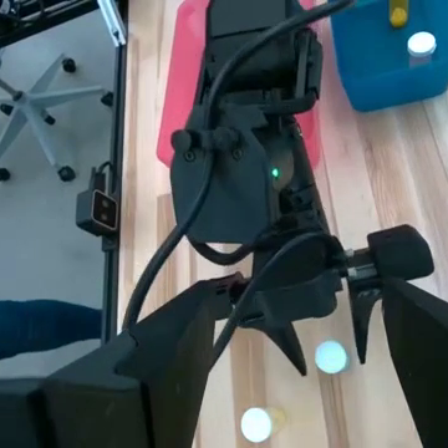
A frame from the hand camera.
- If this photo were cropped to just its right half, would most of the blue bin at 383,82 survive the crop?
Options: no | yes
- yes
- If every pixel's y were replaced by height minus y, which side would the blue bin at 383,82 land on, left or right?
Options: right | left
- right
